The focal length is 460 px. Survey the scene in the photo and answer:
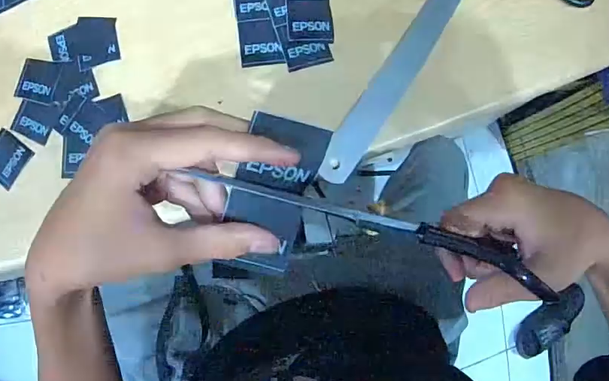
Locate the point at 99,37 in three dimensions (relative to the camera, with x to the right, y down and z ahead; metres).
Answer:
(-0.180, -0.139, 0.370)

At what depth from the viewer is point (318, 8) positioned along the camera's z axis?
38.3 centimetres

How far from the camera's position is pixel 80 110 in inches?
14.33

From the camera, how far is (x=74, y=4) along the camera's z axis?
37.2 centimetres

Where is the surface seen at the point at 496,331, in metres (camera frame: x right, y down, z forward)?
(0.554, 0.386, 1.170)

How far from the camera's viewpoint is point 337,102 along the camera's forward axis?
373mm

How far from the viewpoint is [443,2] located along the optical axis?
0.388 meters

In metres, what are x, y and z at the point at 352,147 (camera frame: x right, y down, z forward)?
(0.040, -0.034, 0.375)

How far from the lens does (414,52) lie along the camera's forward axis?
1.254 ft

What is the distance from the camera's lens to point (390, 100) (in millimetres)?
377

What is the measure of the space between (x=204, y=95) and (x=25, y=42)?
0.189m

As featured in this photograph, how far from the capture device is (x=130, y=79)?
36.8 centimetres

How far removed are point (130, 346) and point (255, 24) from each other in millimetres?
437

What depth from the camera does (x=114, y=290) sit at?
62.2 cm
